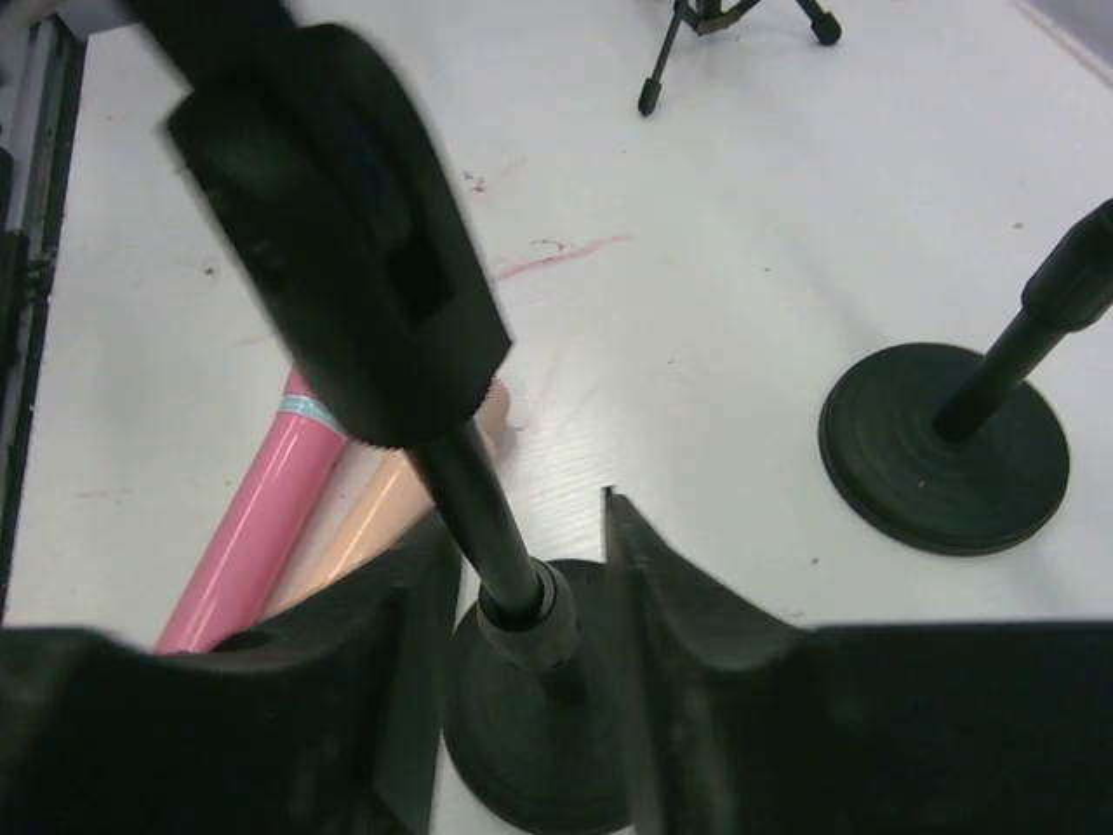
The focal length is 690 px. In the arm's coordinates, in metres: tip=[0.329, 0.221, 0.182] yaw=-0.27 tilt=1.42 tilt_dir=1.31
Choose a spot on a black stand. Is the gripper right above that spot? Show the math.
Black stand: at (945, 451)
Going straight down, the gripper lands at: (533, 511)
Offset right in the image: about 0.174 m
Offset up in the image: about 0.088 m
Image right, in the arm's axes = (cos(yaw), sin(yaw)) = (cos(-0.27), sin(-0.27)) = (0.964, -0.267)
Image up, in the arm's axes = (-sin(yaw), cos(yaw)) = (0.267, 0.964)
Move = offset right * image right + offset up * image up = 0.174 * (0.964, -0.267) + 0.088 * (0.267, 0.964) = (0.191, 0.038) m
Goal = tip + move = (0.329, 0.221) + (0.191, 0.038) = (0.520, 0.259) m
Distance to move = sqrt(0.191^2 + 0.038^2) = 0.195 m
Lined up (within 0.02 m)? 0.195 >= 0.02, so no
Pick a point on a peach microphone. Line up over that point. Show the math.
Peach microphone: at (392, 503)
Going straight down, the gripper lands at: (533, 511)
Offset right in the image: about -0.076 m
Offset up in the image: about 0.066 m
Image right, in the arm's axes = (cos(yaw), sin(yaw)) = (cos(-0.27), sin(-0.27)) = (0.964, -0.267)
Image up, in the arm's axes = (-sin(yaw), cos(yaw)) = (0.267, 0.964)
Move = offset right * image right + offset up * image up = -0.076 * (0.964, -0.267) + 0.066 * (0.267, 0.964) = (-0.056, 0.084) m
Goal = tip + move = (0.329, 0.221) + (-0.056, 0.084) = (0.273, 0.305) m
Distance to move = sqrt((-0.056)^2 + 0.084^2) = 0.101 m
Lined up already (within 0.02 m)? 0.101 >= 0.02, so no
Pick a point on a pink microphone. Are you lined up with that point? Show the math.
Pink microphone: at (226, 595)
Going straight down, the gripper lands at: (533, 511)
Offset right in the image: about -0.147 m
Offset up in the image: about 0.028 m (measured in the arm's xy plane; from this camera angle, the point appears below the landing spot)
Image right, in the arm's axes = (cos(yaw), sin(yaw)) = (cos(-0.27), sin(-0.27)) = (0.964, -0.267)
Image up, in the arm's axes = (-sin(yaw), cos(yaw)) = (0.267, 0.964)
Move = offset right * image right + offset up * image up = -0.147 * (0.964, -0.267) + 0.028 * (0.267, 0.964) = (-0.134, 0.066) m
Goal = tip + move = (0.329, 0.221) + (-0.134, 0.066) = (0.195, 0.287) m
Distance to move = sqrt((-0.134)^2 + 0.066^2) = 0.149 m
Lined up (within 0.02 m)? 0.149 >= 0.02, so no
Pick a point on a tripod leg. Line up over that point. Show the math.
Tripod leg: at (651, 91)
Going straight down, the gripper lands at: (533, 511)
Offset right in the image: about 0.062 m
Offset up in the image: about 0.369 m
Image right, in the arm's axes = (cos(yaw), sin(yaw)) = (cos(-0.27), sin(-0.27)) = (0.964, -0.267)
Image up, in the arm's axes = (-sin(yaw), cos(yaw)) = (0.267, 0.964)
Move = offset right * image right + offset up * image up = 0.062 * (0.964, -0.267) + 0.369 * (0.267, 0.964) = (0.158, 0.339) m
Goal = tip + move = (0.329, 0.221) + (0.158, 0.339) = (0.487, 0.560) m
Distance to move = sqrt(0.158^2 + 0.339^2) = 0.374 m
Lined up already (within 0.02 m)? 0.374 >= 0.02, so no
